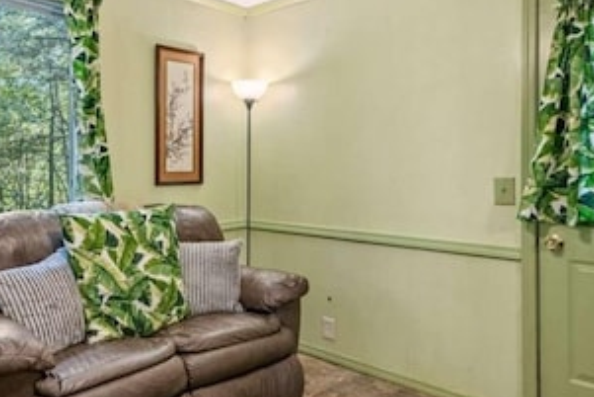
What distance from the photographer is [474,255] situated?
2.94m

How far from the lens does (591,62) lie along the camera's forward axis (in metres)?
2.54

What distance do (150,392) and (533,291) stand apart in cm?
189

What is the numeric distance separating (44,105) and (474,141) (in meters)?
2.33

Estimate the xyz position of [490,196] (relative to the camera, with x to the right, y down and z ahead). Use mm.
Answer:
(939, -17, 2886)

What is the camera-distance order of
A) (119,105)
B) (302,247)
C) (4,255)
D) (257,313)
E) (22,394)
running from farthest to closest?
1. (302,247)
2. (119,105)
3. (257,313)
4. (4,255)
5. (22,394)

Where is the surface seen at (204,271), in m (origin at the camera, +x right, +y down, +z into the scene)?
(-0.48, 0.36, 2.55)

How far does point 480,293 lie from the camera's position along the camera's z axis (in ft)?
9.64

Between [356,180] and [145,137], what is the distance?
4.42 feet

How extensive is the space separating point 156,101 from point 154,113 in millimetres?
77

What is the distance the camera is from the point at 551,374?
2763 millimetres

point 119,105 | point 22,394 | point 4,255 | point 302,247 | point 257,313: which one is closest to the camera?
point 22,394

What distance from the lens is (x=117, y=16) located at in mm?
2980

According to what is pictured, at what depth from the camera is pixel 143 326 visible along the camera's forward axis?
217cm

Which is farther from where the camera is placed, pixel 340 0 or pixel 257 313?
pixel 340 0

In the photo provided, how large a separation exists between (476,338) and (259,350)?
1.22 meters

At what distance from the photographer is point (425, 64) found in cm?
304

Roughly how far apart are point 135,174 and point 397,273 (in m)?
1.68

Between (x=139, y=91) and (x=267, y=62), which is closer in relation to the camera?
(x=139, y=91)

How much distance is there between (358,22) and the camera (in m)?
3.29

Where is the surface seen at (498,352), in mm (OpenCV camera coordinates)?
(970, 771, 2899)

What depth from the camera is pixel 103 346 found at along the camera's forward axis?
78.1 inches

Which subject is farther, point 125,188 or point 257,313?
point 125,188
